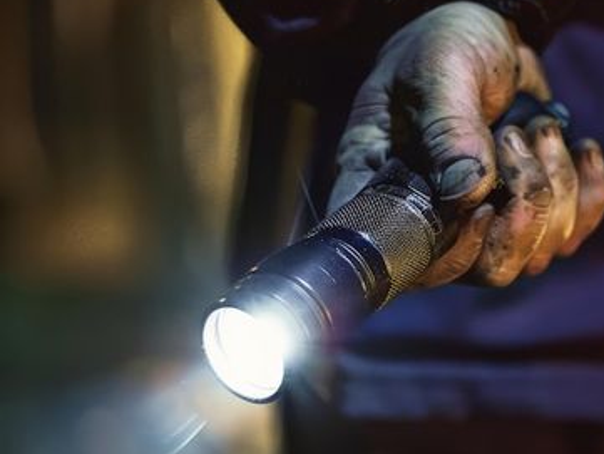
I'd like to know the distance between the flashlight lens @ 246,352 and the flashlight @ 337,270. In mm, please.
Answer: The distance is about 52 mm.
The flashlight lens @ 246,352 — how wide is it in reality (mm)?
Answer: About 34 mm across.
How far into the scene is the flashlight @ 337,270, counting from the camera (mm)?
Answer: Approximately 462 mm.
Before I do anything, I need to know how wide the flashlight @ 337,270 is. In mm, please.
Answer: Maybe 32 mm.
